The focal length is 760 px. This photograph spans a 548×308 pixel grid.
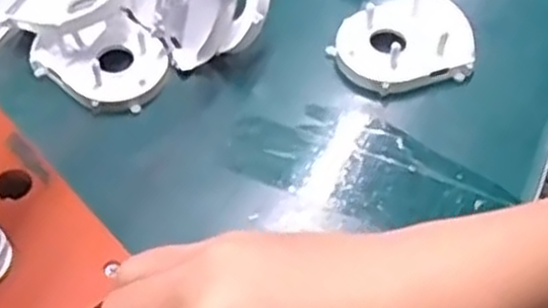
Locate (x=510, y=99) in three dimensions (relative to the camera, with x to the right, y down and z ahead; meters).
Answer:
(0.147, -0.034, 0.481)

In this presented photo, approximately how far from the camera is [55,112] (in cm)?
46.4

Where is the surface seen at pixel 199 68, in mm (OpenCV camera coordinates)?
(-48, -54, 489)

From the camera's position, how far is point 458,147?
17.79 inches

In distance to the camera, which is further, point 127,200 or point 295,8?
point 295,8

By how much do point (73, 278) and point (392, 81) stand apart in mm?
243

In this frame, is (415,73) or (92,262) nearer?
(92,262)

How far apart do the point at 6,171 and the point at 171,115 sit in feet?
0.430

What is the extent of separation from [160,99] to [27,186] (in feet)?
0.450

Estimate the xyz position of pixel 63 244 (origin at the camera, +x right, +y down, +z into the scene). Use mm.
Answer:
(-93, 40, 331)

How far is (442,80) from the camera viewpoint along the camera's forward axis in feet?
1.577

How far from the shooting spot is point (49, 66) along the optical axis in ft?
1.558

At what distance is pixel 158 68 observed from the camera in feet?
1.563

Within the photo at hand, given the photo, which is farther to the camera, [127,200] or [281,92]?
[281,92]

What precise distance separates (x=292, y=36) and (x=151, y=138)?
0.127m

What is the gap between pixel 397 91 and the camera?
1.566 feet

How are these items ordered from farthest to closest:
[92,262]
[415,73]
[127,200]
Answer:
[415,73]
[127,200]
[92,262]

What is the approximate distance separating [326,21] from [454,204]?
0.539 feet

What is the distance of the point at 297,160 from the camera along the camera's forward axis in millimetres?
449

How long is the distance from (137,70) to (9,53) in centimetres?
9.1

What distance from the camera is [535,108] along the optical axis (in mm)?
476

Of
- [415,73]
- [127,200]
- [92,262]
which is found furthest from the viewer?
[415,73]

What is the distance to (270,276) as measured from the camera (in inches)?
9.01
